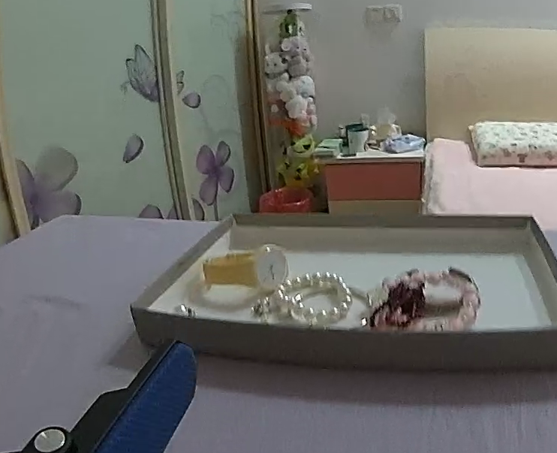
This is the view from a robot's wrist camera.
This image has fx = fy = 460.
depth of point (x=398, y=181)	199.8 cm
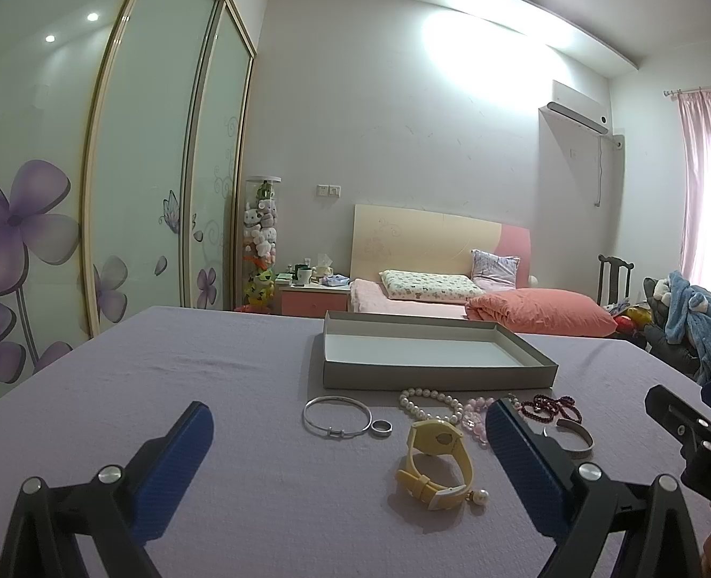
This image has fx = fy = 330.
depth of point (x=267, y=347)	46.9 cm
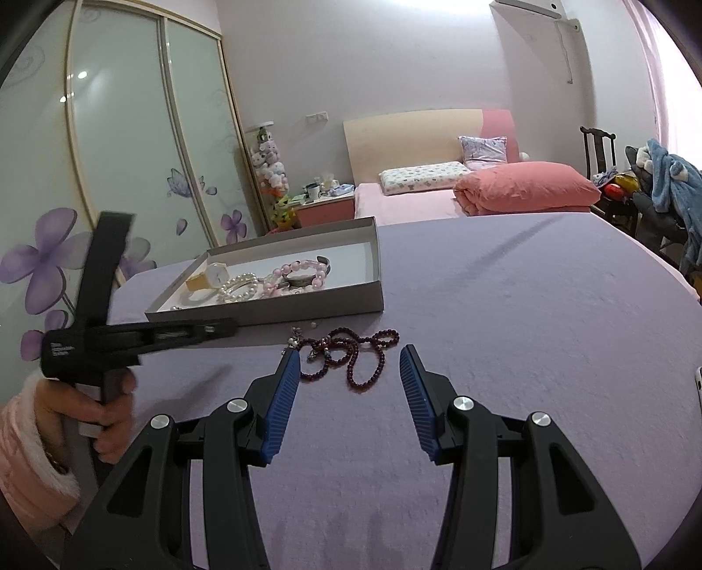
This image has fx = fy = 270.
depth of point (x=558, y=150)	178.0 cm
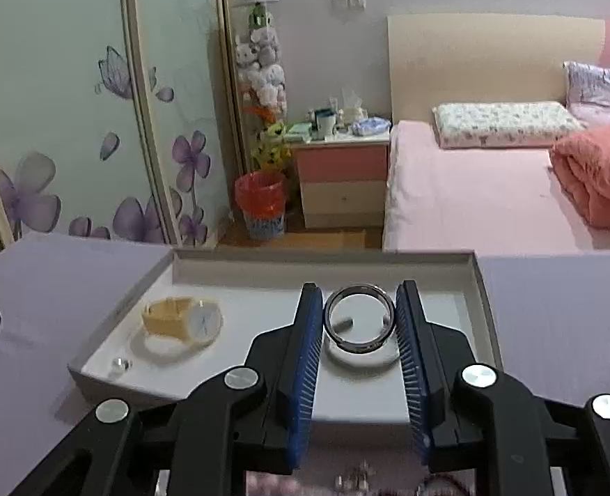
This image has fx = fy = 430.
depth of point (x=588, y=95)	167.3 cm
